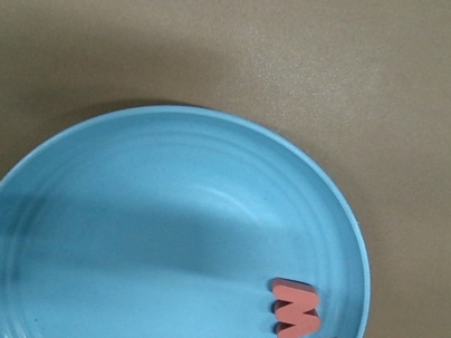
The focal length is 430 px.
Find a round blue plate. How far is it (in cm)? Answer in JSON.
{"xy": [138, 252], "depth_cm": 22.5}
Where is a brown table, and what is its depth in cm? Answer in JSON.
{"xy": [441, 52], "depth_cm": 21.4}
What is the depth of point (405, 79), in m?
0.22
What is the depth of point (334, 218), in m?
0.21
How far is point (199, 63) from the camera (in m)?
0.21
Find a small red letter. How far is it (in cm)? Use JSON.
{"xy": [294, 310], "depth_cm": 23.0}
